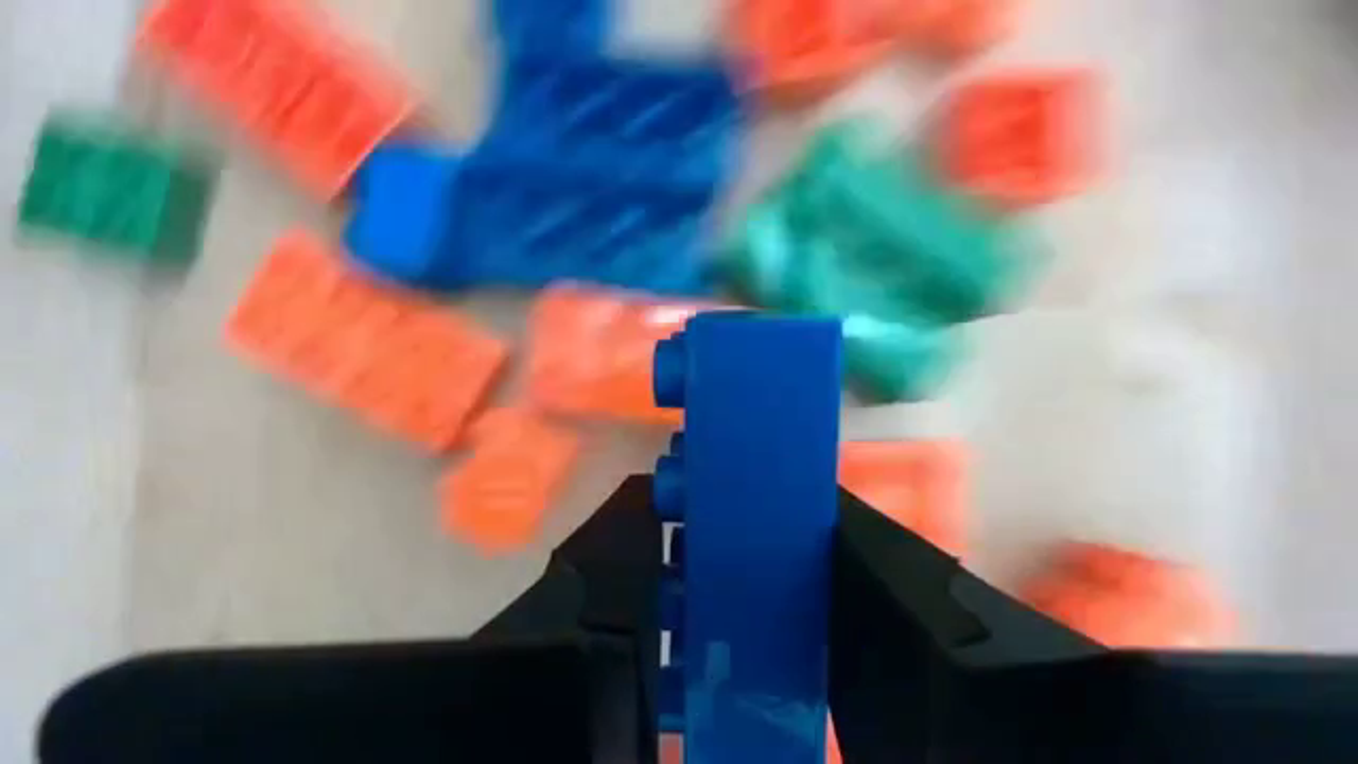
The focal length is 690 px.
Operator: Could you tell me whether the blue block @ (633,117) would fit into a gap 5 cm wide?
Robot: yes
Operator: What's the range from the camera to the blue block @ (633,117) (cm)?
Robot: 17.6 cm
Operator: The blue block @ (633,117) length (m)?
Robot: 0.061 m
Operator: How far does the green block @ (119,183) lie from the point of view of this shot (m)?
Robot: 0.176 m
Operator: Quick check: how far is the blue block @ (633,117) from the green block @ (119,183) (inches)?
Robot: 5.3 in
